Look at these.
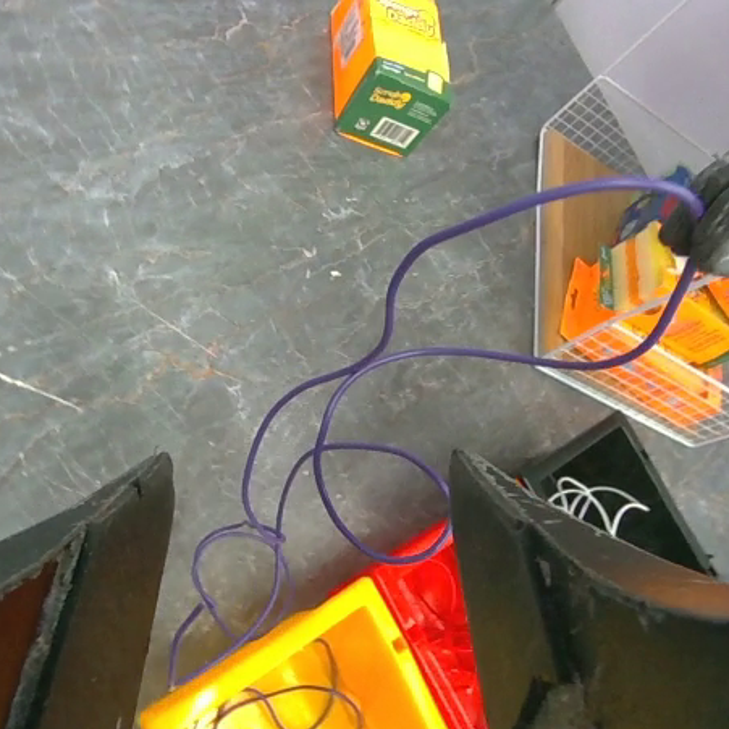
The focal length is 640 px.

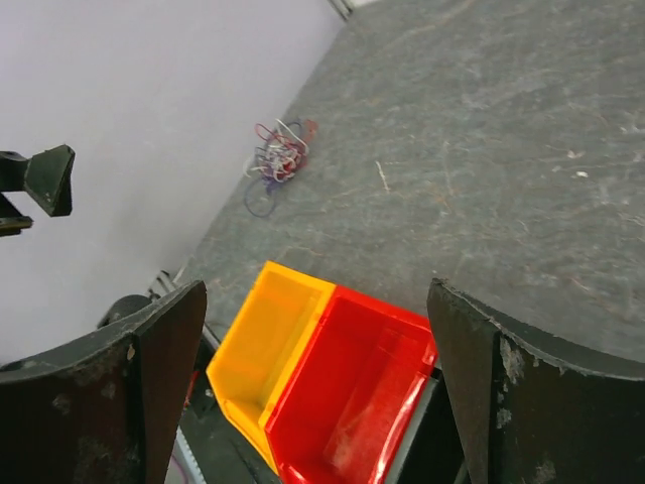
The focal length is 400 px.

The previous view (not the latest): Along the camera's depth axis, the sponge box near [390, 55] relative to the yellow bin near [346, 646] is farther.
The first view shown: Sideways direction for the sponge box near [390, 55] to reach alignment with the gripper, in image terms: left.
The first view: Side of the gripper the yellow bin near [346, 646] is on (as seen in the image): right
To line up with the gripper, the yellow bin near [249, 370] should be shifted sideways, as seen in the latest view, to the right.
